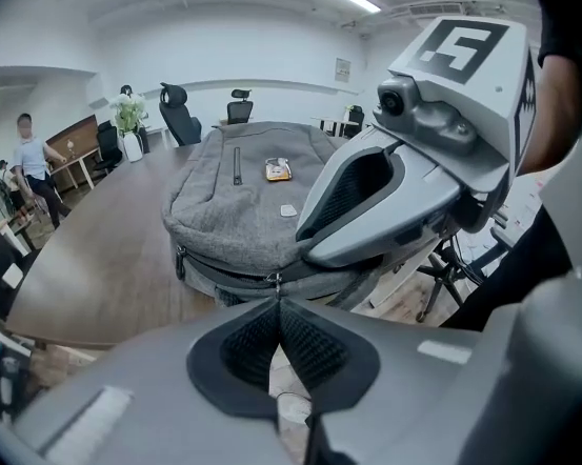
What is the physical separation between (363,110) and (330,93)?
0.88 meters

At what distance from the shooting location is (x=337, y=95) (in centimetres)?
284.3

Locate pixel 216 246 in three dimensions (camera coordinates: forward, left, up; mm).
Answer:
(121, 61, -12)

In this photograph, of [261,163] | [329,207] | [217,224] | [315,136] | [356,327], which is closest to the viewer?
[356,327]

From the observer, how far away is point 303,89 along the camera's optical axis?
2.58 m

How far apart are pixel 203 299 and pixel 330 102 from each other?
165.85 inches

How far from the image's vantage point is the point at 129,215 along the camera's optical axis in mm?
208

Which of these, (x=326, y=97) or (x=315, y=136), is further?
(x=326, y=97)

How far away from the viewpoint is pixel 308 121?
10.043 feet

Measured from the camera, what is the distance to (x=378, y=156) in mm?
98

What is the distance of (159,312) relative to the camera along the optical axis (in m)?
0.12

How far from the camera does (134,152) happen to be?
0.42 meters

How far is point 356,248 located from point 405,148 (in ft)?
0.23

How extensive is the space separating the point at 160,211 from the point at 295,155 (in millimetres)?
292

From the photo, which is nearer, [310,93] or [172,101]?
[172,101]

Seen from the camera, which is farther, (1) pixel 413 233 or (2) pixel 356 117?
(2) pixel 356 117

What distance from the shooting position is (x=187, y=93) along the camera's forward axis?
1860 mm

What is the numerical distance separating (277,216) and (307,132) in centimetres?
33.9

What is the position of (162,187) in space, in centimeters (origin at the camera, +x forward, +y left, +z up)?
(28.6, 28.9, 9.9)

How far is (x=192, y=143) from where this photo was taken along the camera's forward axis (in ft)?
2.90

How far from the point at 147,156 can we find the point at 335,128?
11.378ft

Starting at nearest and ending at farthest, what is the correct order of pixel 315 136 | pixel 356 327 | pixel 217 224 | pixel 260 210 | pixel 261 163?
pixel 356 327
pixel 217 224
pixel 260 210
pixel 261 163
pixel 315 136

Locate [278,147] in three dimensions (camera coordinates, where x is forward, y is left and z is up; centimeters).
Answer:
(33.2, 2.6, 19.3)
